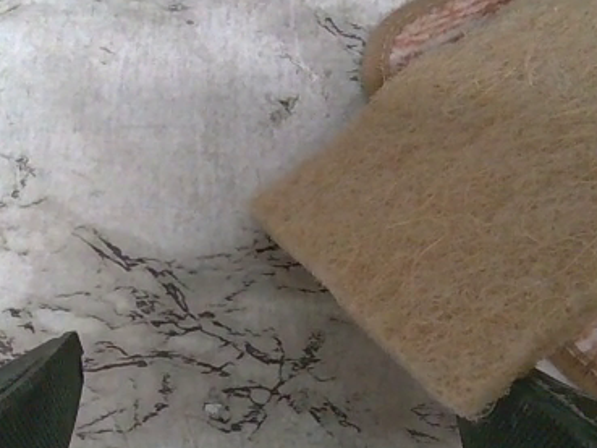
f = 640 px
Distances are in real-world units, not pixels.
[request] Distance of the spot at pixel column 112, row 70 relative to the spot at pixel column 254, row 316? Reply in plain English.
[reply] Close to 9.1 cm.
[request] What distance is the spot at pixel column 258, row 424 from the camera at? Reply in plain English.
[reply] That's 17.1 cm.
[request] When you look at this photo, can you tell me which of the two, the spot at pixel column 471, row 345 or the spot at pixel column 295, row 414, is positioned farther away from the camera that took it? Reply in plain English.
[reply] The spot at pixel column 295, row 414 is the more distant one.
[request] Estimate depth: the spot at pixel column 112, row 70. Reply in plain English.
[reply] Close to 20.3 cm.
[request] Measure how much further back the spot at pixel column 47, row 269 is relative to the spot at pixel column 466, row 405. Reply in plain English.
[reply] Close to 6.5 cm.
[request] how far is the spot at pixel column 295, row 414 from the spot at pixel column 258, row 424 in real life
Reply in plain English.
[reply] Just about 1.1 cm.
[request] Need depth of the spot at pixel column 254, row 316 from the camera. Reply in plain English.
[reply] Maybe 18.1 cm.
[request] Measure the spot at pixel column 471, row 345 to the spot at pixel column 47, row 269, straight line. Reply in plain English.
[reply] About 12.2 cm, straight-line.
